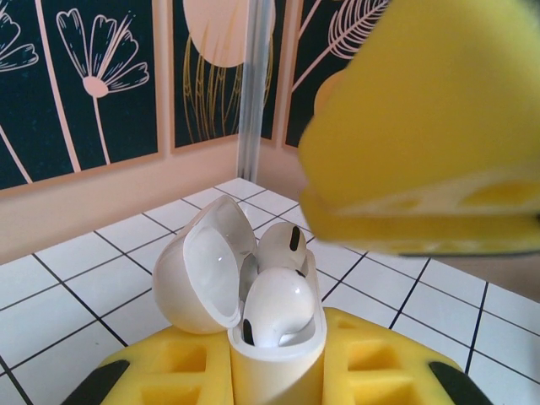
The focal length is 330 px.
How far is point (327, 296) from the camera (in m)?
0.51
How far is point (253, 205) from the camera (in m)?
0.76
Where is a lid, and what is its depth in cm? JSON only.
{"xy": [201, 268], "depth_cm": 6.7}
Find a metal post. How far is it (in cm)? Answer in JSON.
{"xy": [257, 93], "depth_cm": 82.4}
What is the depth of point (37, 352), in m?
0.38
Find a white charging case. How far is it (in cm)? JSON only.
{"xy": [272, 375], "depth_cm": 6.3}
